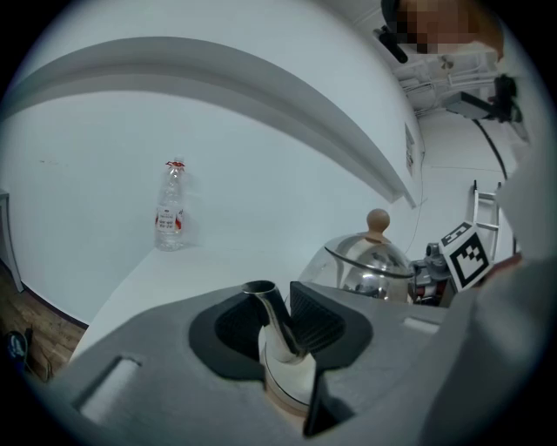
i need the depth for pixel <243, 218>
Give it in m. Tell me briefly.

It's about 0.529 m away.

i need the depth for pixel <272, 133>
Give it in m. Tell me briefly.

It's about 0.510 m away.

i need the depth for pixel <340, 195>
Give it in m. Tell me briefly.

It's about 0.764 m away.

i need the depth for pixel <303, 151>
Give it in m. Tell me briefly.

It's about 0.591 m away.

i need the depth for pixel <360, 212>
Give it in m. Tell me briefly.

It's about 0.901 m away.

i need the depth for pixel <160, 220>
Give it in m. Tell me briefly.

It's about 0.327 m away.

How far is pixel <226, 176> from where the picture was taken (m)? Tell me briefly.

It's 0.468 m away.

